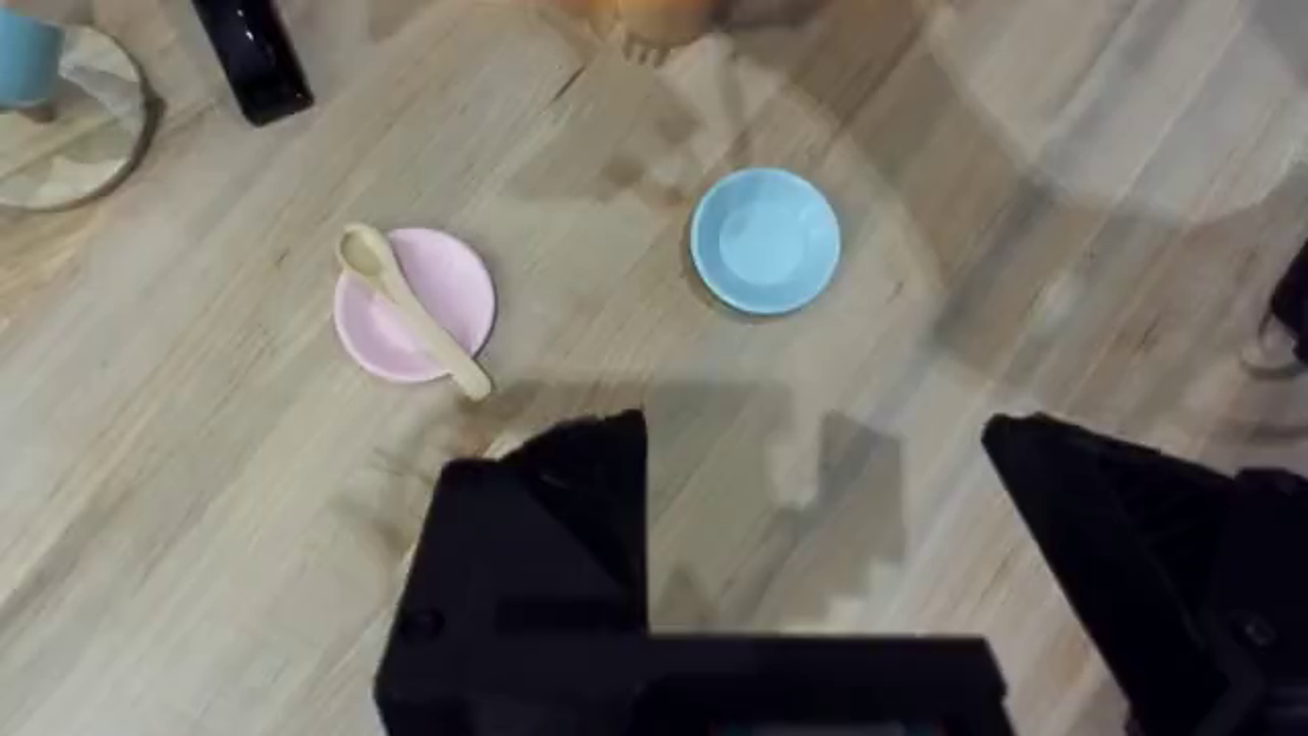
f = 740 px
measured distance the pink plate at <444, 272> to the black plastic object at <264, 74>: 130 mm
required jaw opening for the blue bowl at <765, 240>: 78 mm
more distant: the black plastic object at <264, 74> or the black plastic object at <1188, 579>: The black plastic object at <264, 74>
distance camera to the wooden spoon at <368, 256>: 373 mm
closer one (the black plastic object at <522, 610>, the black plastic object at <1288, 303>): The black plastic object at <522, 610>
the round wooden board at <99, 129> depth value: 380 mm
